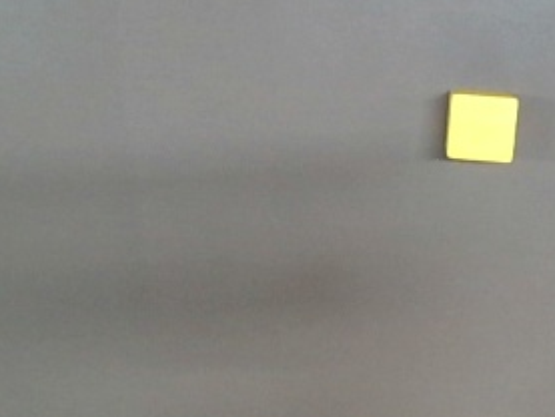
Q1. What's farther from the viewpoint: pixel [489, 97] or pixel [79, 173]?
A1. Pixel [79, 173]

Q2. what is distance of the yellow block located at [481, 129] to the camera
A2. About 562 millimeters

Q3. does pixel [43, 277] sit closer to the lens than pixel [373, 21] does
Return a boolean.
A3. False

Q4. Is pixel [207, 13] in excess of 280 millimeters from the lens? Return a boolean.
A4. True

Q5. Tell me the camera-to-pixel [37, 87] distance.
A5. About 669 millimeters

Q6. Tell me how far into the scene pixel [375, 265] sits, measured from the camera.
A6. About 647 millimeters

